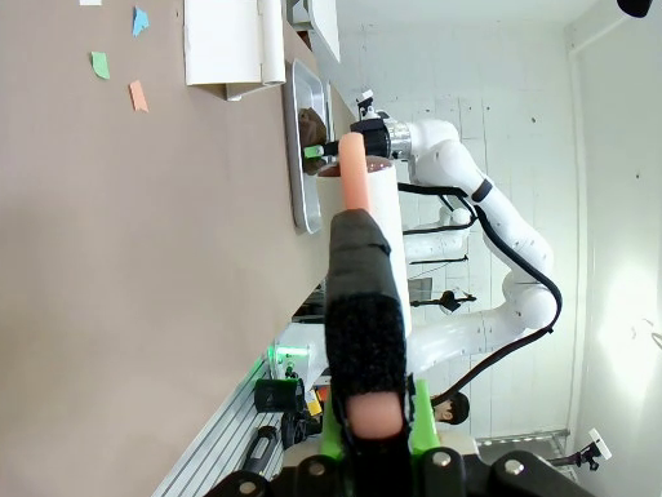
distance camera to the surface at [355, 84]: 426 cm
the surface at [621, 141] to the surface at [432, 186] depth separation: 206 cm
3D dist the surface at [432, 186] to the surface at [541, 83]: 369 cm
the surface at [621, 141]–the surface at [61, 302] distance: 366 cm
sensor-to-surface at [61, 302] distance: 27 cm
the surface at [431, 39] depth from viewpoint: 400 cm
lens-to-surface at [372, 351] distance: 10 cm
